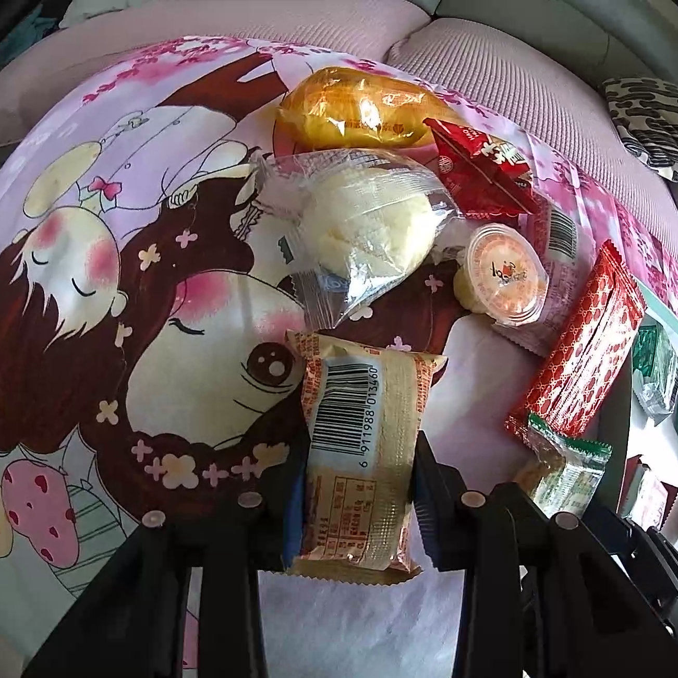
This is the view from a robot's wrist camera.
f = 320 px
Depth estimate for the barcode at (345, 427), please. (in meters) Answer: 0.097 m
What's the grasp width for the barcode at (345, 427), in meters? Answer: 0.019 m
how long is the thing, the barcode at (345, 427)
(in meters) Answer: 0.030 m
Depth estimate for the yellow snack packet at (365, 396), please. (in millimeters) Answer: 101 mm
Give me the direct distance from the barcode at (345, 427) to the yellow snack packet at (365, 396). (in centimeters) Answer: 1.2 cm
